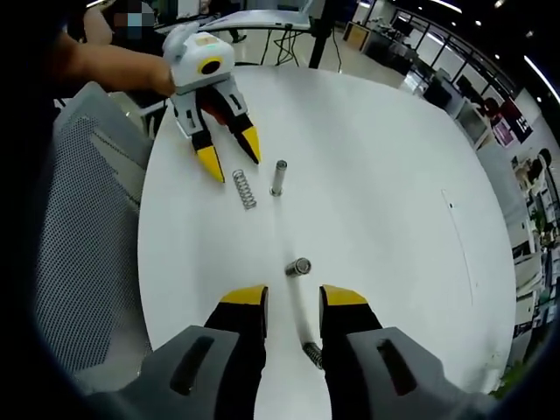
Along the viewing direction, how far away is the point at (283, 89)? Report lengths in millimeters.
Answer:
About 362 millimeters.
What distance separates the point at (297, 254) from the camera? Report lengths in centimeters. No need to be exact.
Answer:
About 21 centimeters.
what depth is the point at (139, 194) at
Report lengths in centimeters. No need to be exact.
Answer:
About 23 centimeters.
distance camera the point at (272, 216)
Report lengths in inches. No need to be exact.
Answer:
About 9 inches.
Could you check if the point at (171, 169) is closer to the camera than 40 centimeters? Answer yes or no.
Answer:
Yes.
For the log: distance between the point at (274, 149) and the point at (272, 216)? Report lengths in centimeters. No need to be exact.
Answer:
About 11 centimeters.
